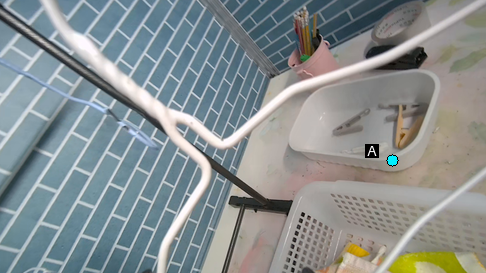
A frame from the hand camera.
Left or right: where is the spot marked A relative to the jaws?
right

